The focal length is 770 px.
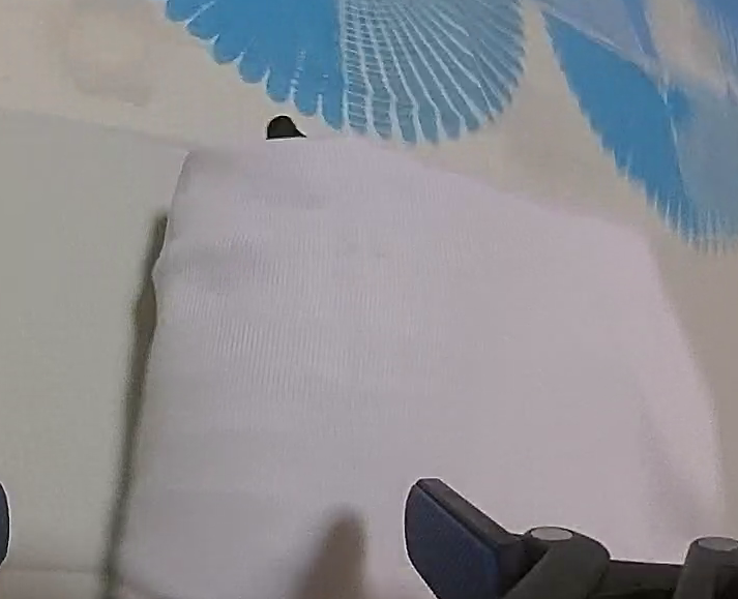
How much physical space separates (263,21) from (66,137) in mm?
123

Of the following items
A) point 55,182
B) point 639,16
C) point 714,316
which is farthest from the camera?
point 639,16

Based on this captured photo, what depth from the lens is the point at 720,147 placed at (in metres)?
0.596

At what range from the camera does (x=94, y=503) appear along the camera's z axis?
0.736 ft

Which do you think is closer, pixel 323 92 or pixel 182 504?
pixel 182 504

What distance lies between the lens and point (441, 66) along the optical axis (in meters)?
0.403

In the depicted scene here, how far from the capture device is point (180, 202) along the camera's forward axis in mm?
274

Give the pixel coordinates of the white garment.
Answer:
[397, 360]

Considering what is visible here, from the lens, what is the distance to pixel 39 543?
21.1 cm

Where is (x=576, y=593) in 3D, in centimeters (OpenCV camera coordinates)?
(2.6, 3.5, 8.6)

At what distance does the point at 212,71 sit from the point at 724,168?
0.457 m

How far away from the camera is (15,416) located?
220 millimetres

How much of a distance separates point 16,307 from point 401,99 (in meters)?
0.221

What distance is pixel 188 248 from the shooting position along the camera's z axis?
264mm

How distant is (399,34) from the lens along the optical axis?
393 mm

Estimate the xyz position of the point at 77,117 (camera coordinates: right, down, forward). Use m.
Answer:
(-0.108, -0.069, 0.267)

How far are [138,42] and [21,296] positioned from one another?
0.126 metres

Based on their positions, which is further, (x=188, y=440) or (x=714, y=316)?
(x=714, y=316)
